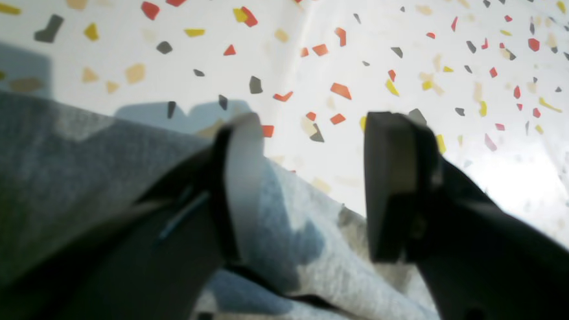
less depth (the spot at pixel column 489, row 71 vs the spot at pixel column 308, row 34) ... the spot at pixel column 308, row 34
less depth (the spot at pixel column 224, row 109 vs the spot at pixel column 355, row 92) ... the spot at pixel column 224, row 109
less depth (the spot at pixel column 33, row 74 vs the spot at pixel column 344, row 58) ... the spot at pixel column 33, row 74
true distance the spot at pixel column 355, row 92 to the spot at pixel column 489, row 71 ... 12 cm
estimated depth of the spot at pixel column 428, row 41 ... 24 cm
